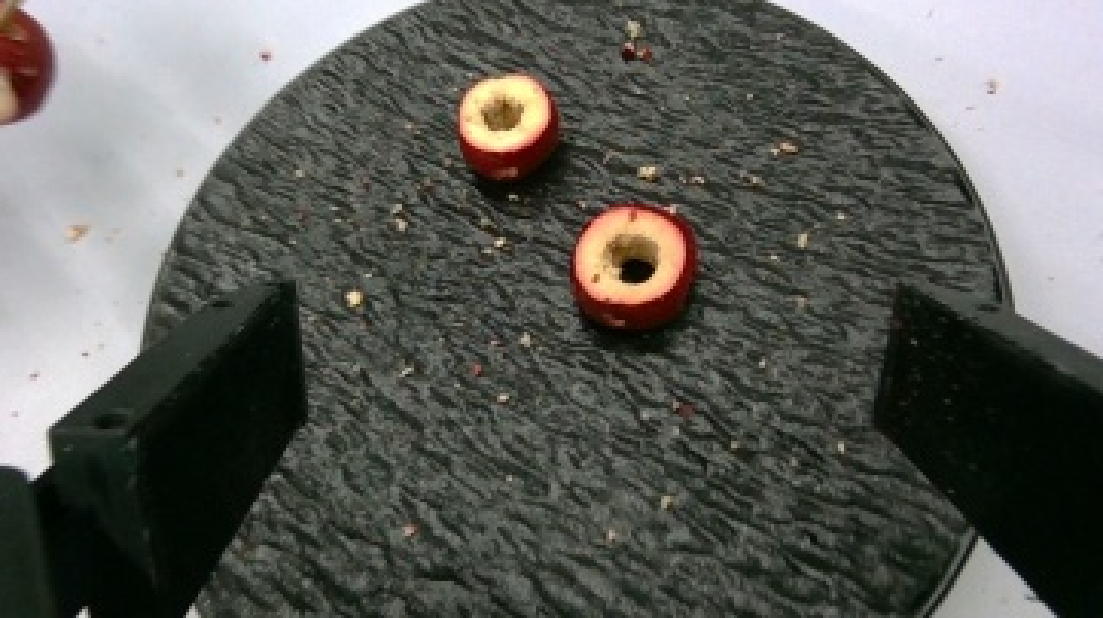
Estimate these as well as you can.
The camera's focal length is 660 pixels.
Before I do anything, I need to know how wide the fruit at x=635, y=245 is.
0.028 m
